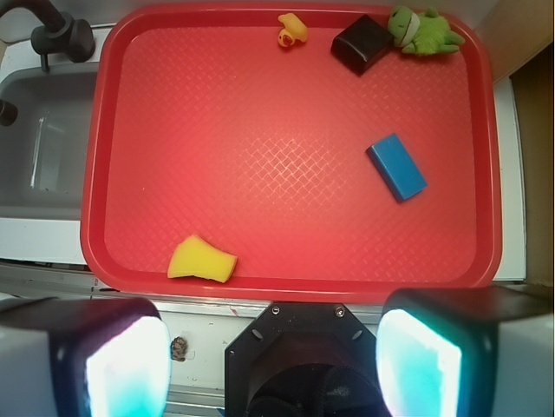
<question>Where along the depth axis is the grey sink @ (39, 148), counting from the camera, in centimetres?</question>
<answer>31.5 centimetres.</answer>
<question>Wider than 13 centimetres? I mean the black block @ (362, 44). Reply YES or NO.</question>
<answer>NO.</answer>
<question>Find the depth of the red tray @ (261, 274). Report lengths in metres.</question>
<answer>0.283 metres.</answer>
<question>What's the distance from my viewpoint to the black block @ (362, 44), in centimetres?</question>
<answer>27.6 centimetres.</answer>
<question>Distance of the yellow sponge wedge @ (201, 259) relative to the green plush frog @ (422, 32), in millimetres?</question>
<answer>312 millimetres.</answer>
